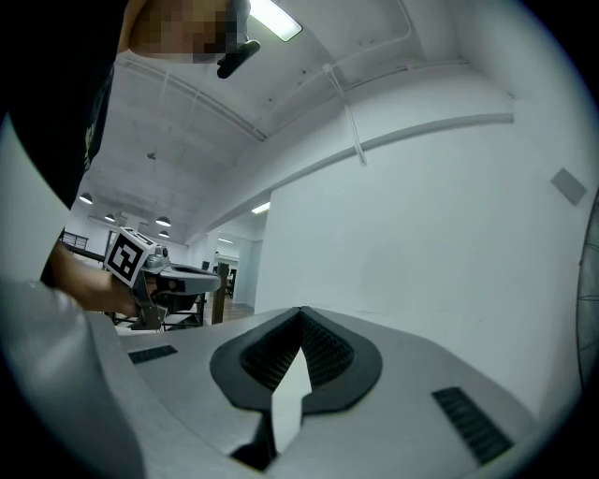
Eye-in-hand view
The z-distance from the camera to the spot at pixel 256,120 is 70 inches.
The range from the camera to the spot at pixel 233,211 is 86 inches.
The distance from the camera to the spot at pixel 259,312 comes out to 46 inches.
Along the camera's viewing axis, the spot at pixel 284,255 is 45 inches out.
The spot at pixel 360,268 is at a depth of 29 inches.
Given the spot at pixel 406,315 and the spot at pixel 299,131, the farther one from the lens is the spot at pixel 299,131.
